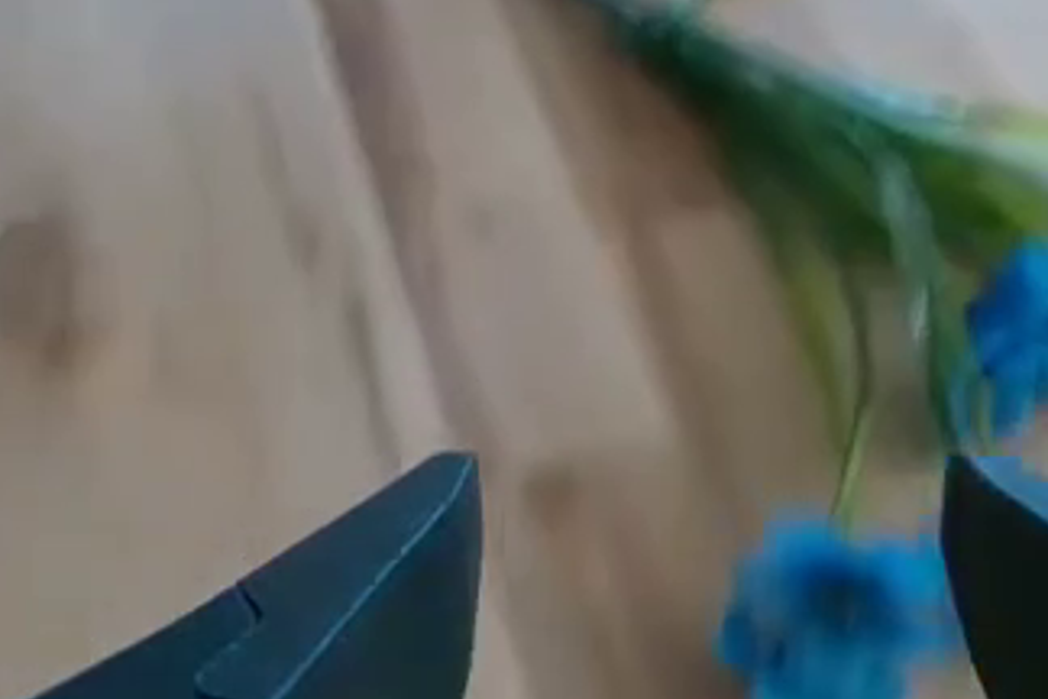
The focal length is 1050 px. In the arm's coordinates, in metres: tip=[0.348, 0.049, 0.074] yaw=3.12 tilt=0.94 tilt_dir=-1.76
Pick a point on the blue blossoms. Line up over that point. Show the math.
Blue blossoms: pixel (1033, 286)
Going straight down, the gripper lands at: (578, 684)
Error right in the picture ≈ 0.085 m
Error up in the picture ≈ 0.075 m
Picture right, in the arm's axes = (cos(yaw), sin(yaw)) = (cos(3.12), sin(3.12)) = (-1.000, 0.022)
Picture up, in the arm's axes = (-sin(yaw), cos(yaw)) = (-0.022, -1.000)
Move = error right × picture right + error up × picture up = 0.085 × (-1.000, 0.022) + 0.075 × (-0.022, -1.000) = (-0.087, -0.073) m
Target = tip + move = (0.348, 0.049) + (-0.087, -0.073) = (0.261, -0.024) m
Length of the move = √((-0.087)² + (-0.073)²) = 0.114 m
Lined up to begin with (within 0.02 m)? 0.114 ≥ 0.02, so no
